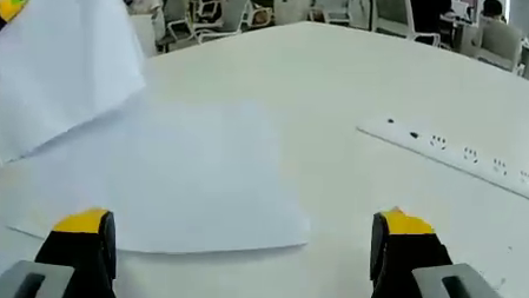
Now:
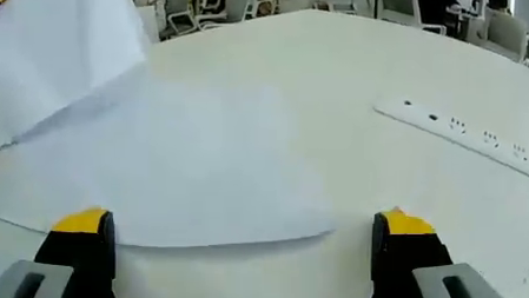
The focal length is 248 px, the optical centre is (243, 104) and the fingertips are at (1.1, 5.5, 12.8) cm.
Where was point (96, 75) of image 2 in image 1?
[99, 98]
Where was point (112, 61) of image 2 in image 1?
[115, 84]
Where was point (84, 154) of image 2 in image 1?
[88, 170]
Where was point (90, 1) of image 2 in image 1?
[93, 24]
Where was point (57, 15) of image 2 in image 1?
[62, 38]
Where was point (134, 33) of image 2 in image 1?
[134, 56]
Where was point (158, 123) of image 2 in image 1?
[158, 140]
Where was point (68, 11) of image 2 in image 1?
[73, 34]
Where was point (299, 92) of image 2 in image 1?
[289, 110]
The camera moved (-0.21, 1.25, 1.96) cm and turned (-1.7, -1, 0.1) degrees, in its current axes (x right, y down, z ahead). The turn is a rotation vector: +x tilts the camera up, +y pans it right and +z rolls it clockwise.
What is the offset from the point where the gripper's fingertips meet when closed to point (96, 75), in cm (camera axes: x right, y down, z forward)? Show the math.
Match in image 1: (99, 98)
Lens distortion: too large to triangulate
Depth ≈ 21.7 cm
Right of the camera ≈ -14.8 cm
Down from the camera ≈ -2.9 cm
From the fingertips = (right, down, depth) − fingertips = (-14.8, -2.9, 21.7) − (1.1, 5.5, 12.8) = (-15.9, -8.4, 8.9) cm
Between the fingers? no
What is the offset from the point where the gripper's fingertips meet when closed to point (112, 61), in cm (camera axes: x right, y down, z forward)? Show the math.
Match in image 1: (115, 84)
Lens distortion: too large to triangulate
Depth ≈ 22.6 cm
Right of the camera ≈ -13.3 cm
Down from the camera ≈ -4.4 cm
From the fingertips = (right, down, depth) − fingertips = (-13.3, -4.4, 22.6) − (1.1, 5.5, 12.8) = (-14.4, -9.9, 9.8) cm
Between the fingers? no
